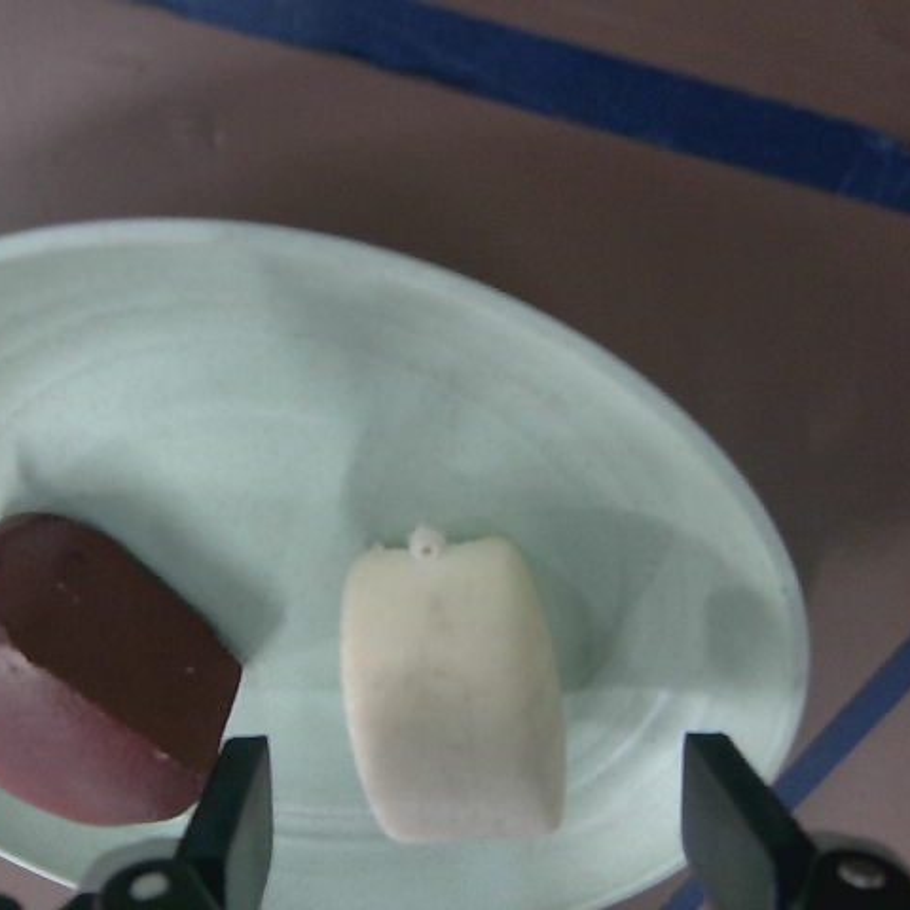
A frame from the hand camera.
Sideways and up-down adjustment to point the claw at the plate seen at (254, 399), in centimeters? Left by 3.9 cm, then up by 6.8 cm.
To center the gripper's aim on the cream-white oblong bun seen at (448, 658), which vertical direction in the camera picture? Up.
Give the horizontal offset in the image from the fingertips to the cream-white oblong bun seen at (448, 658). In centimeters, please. Left by 0.5 cm.
